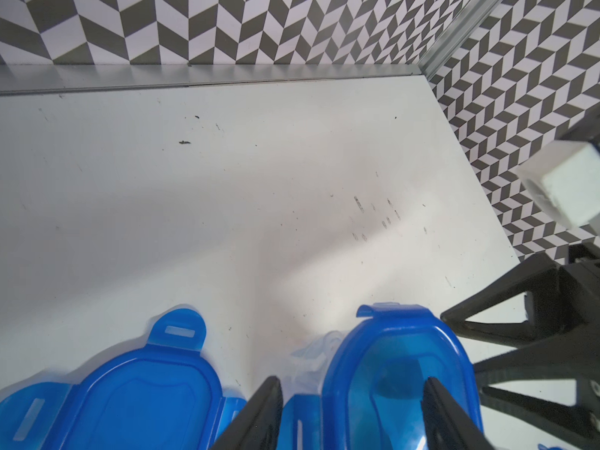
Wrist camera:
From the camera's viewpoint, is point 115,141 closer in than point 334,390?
no

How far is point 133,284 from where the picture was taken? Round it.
0.20 m

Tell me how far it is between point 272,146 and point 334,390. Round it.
0.26 m

